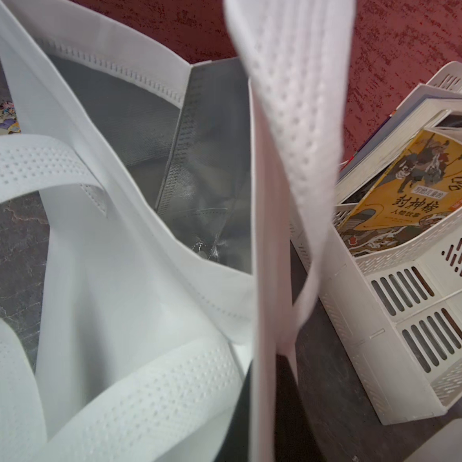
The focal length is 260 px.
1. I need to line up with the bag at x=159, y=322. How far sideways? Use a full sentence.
For the fingers to line up with the bag, the hand should shift 0.045 meters to the left.
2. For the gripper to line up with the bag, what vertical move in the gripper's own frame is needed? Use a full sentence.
The end-effector-frame vertical offset from the gripper line to the bag comes out to 0.004 meters up.
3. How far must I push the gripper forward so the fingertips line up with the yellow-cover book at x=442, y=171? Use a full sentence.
In the gripper's forward direction, the gap from the tips to the yellow-cover book at x=442, y=171 measures 0.242 meters.
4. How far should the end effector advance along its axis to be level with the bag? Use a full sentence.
In the pointing direction, the distance still to close between the jaws and the bag is 0.018 meters.
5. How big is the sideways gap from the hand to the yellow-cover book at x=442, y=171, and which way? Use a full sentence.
The lateral shift required before the jaws line up with the yellow-cover book at x=442, y=171 is 0.205 meters to the right.
